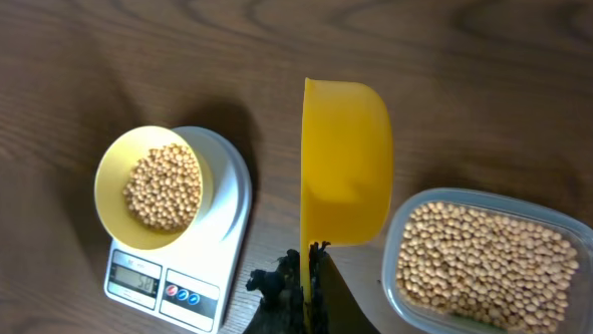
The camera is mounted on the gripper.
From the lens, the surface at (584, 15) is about 32 centimetres away.
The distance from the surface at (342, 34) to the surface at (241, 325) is 35 centimetres.
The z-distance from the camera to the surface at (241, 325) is 37 centimetres.
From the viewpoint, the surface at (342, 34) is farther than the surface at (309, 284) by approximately 29 centimetres.
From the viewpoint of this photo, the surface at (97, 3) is 44 centimetres away.
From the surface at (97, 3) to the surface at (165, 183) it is 30 centimetres.
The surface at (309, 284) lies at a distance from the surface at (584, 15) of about 41 centimetres.
